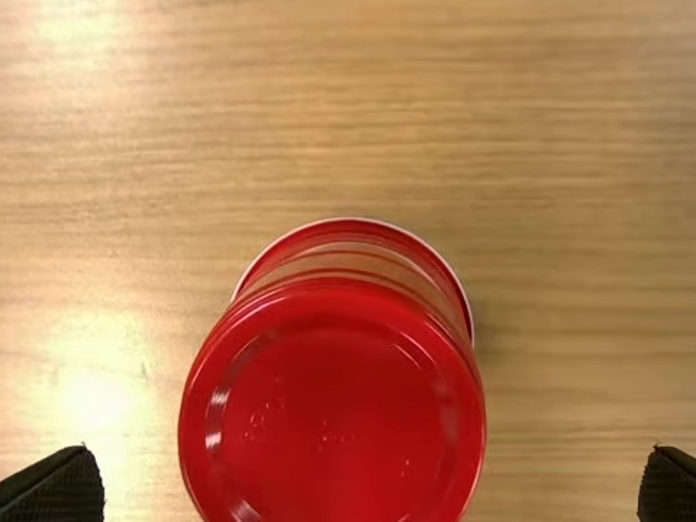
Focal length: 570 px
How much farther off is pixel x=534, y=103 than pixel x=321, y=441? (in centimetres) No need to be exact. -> 11 cm farther.
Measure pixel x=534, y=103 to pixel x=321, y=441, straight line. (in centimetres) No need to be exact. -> Estimated: 16 cm.
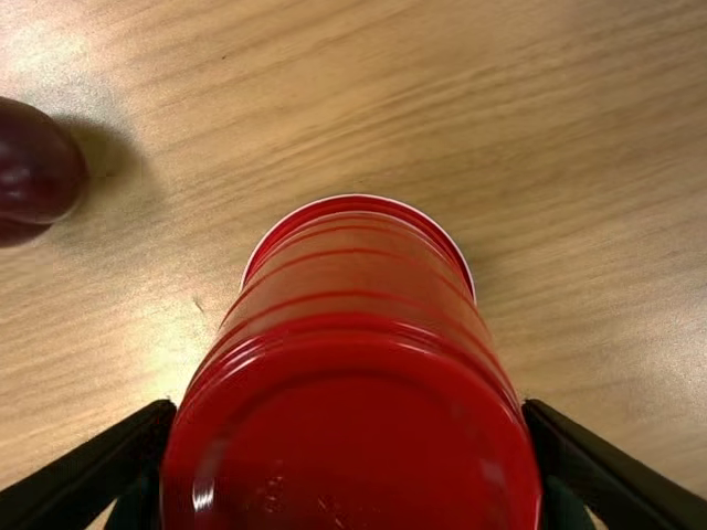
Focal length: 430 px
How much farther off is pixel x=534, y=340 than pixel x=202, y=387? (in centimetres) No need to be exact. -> 11 cm farther.
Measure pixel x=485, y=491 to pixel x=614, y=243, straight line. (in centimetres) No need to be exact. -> Estimated: 14 cm.
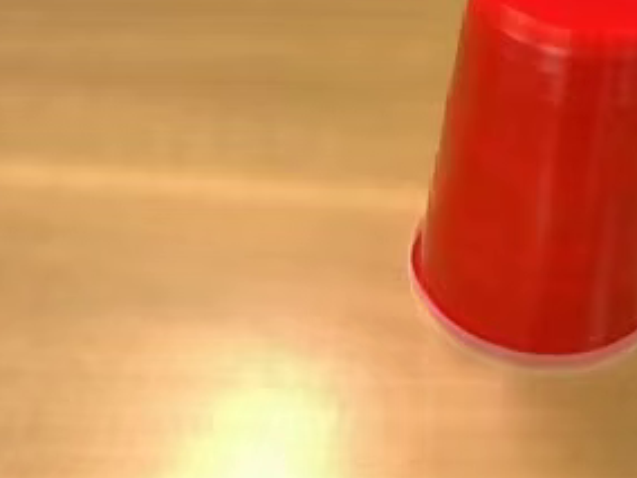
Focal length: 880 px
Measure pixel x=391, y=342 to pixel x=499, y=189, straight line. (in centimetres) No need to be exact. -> Estimated: 7 cm.
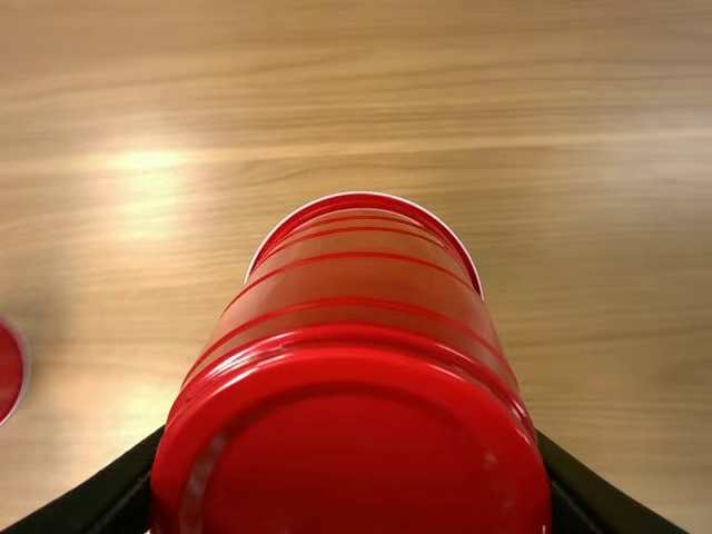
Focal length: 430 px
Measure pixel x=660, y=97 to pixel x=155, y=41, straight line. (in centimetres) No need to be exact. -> Estimated: 41 cm.
